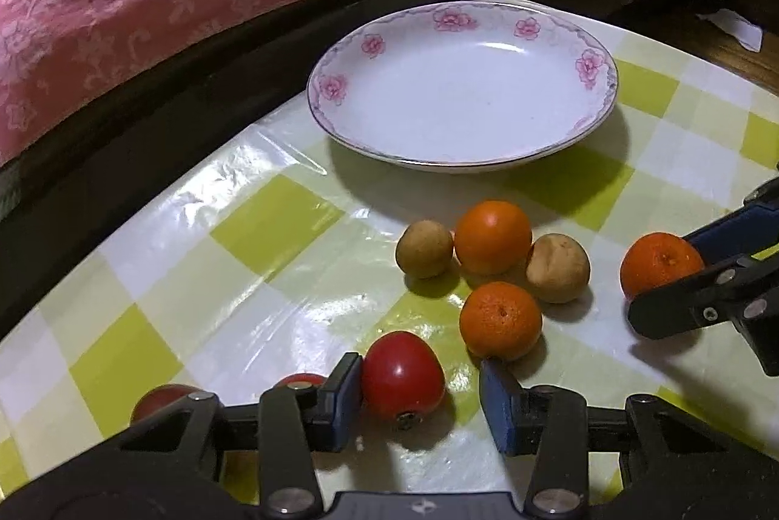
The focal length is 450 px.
- To bring the small tan round fruit @ (558, 265) toward the red tomato @ (403, 380), should the gripper drag it rightward in the image?
A: yes B: no
- B: no
- Suppose the red tomato @ (403, 380) leans over sideways onto the small tan round fruit @ (558, 265). Which side of the red tomato @ (403, 380) should be propped, right or left, camera's view?
A: right B: left
- A: right
- If objects in the photo were listed from top to bottom, which of the small tan round fruit @ (558, 265) or the red tomato @ (403, 380) would come later?
A: the small tan round fruit B: the red tomato
- B: the red tomato
